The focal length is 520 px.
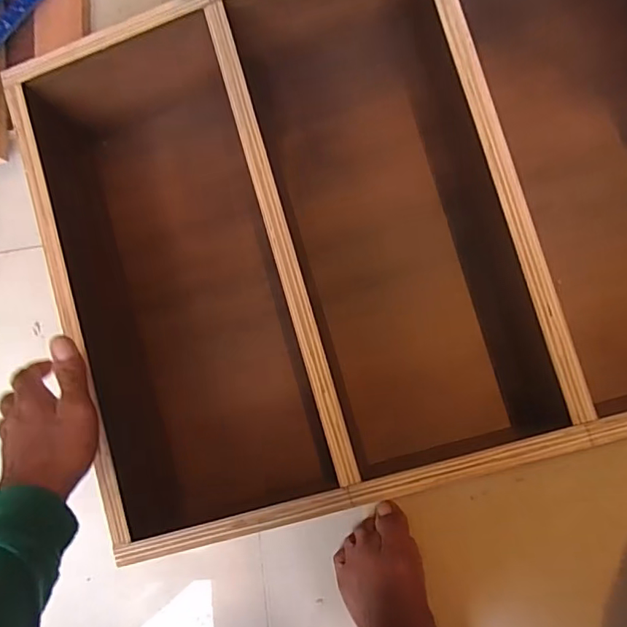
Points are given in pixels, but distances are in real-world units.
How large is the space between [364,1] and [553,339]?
39.8cm

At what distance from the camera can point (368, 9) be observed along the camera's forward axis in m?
0.584

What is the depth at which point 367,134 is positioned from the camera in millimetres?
617

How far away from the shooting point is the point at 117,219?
63.2 centimetres

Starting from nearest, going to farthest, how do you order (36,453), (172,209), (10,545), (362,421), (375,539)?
1. (10,545)
2. (36,453)
3. (375,539)
4. (362,421)
5. (172,209)

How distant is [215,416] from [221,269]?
0.185 m

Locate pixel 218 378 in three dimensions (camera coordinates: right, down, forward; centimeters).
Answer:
(-12.0, 8.4, 65.3)

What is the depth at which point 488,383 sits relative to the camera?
553mm

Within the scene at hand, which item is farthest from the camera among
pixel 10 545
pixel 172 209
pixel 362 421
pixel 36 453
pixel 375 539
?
pixel 172 209

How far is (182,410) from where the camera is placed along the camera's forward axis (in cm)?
62.9

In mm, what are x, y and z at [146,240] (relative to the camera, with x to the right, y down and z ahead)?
(-201, -84, 646)

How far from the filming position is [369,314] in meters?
0.603

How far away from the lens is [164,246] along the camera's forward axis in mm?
653

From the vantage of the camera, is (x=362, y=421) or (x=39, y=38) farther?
(x=39, y=38)

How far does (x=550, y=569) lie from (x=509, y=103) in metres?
0.494

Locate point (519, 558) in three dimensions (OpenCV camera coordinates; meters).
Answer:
(0.219, 0.263, 0.532)

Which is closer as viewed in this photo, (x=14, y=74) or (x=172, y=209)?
(x=14, y=74)

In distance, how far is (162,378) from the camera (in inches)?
24.77

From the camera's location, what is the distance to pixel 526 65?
0.593 meters

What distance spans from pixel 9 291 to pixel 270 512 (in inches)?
17.99

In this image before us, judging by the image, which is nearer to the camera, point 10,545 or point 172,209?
point 10,545

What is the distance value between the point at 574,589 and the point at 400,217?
43.6 cm

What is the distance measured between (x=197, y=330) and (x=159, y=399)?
0.097 meters
